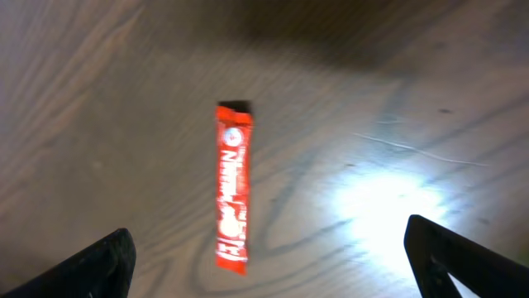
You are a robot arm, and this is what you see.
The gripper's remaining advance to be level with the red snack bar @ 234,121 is 12.9 centimetres.
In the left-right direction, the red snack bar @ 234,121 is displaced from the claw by 2.3 centimetres to the left.
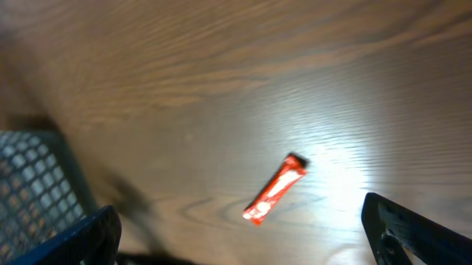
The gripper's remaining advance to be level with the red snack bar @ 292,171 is 20.8 centimetres.
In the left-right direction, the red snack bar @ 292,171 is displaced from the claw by 8.0 centimetres to the right.
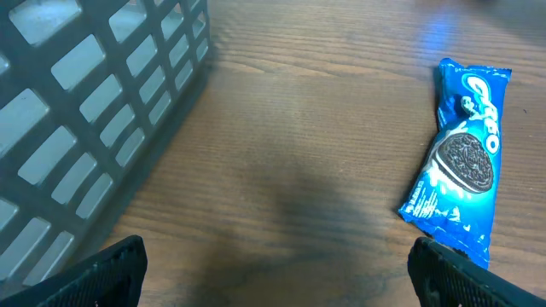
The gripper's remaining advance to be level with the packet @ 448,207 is 8.0 centimetres.
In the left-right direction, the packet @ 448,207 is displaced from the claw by 11.8 centimetres to the right.
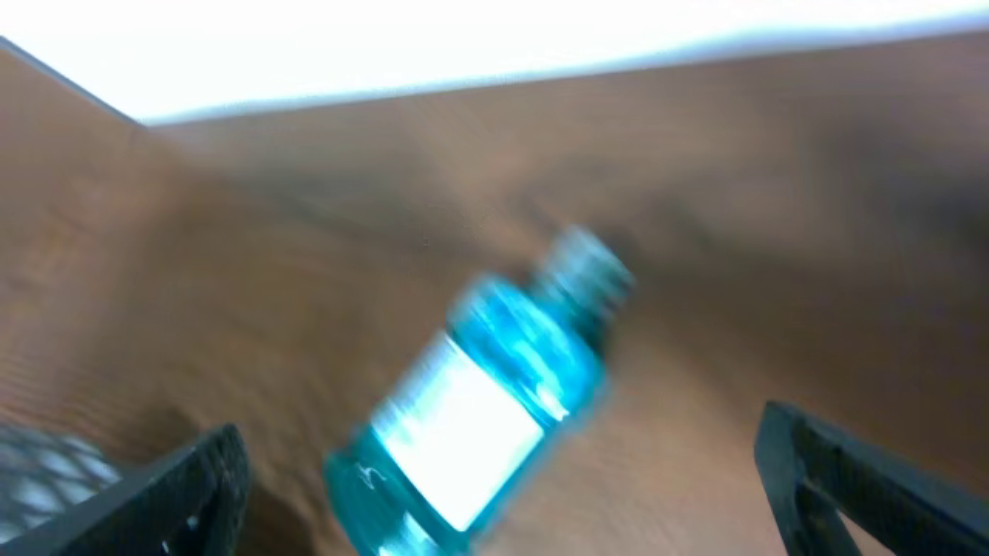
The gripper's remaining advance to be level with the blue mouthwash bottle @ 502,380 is 10.9 centimetres.
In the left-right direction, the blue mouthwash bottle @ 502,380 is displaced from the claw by 0.5 centimetres to the right.
